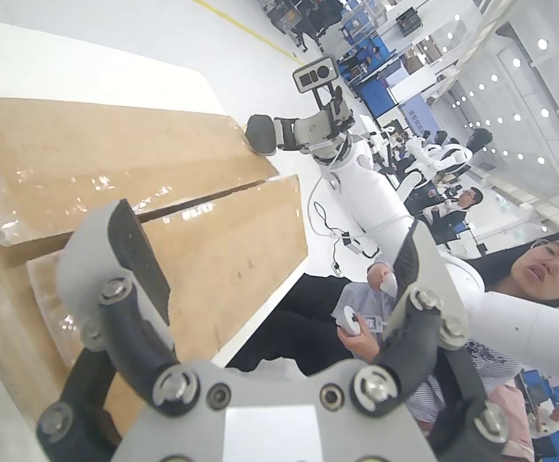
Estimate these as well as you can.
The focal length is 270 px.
1. Is the box at (109, 151) out past 1 foot from the camera?
no
2. Is point (315, 256) nearer to the camera than point (506, 41), or the other way round? Reply in plain English.
Point (315, 256).
3. Where along the depth axis is point (46, 18), counting from the camera? Reply in plain English.
I'd say 3.5 feet.
4. Which one is closer to the lens, point (25, 221) or point (476, 6), in this image? Reply in plain English.
Closer: point (25, 221)
5. Compared with point (432, 56), is point (477, 443) closer to the camera?
yes
